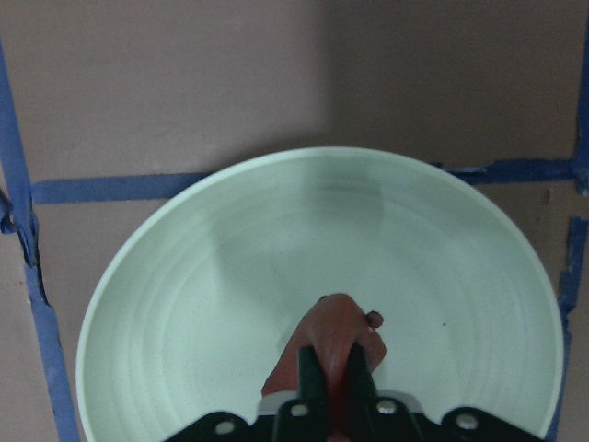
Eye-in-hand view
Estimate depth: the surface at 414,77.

I'd say 18.1 cm.

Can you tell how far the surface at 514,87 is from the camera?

It's 18.4 cm away.

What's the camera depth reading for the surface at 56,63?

Close to 17.3 cm.

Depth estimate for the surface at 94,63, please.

Roughly 17.4 cm from the viewpoint.

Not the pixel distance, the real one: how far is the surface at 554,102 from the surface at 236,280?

That's roughly 16.1 cm.

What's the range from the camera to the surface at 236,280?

Somewhere near 20.0 cm.

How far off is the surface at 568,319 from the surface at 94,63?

Just about 25.2 cm.

